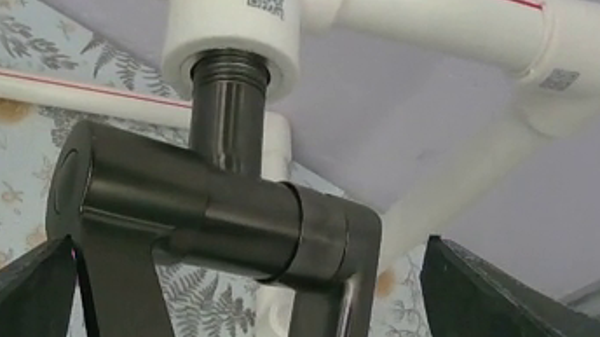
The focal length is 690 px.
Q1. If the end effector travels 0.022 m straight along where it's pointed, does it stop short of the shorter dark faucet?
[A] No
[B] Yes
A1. [A] No

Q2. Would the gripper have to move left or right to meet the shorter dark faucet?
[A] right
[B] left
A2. [B] left

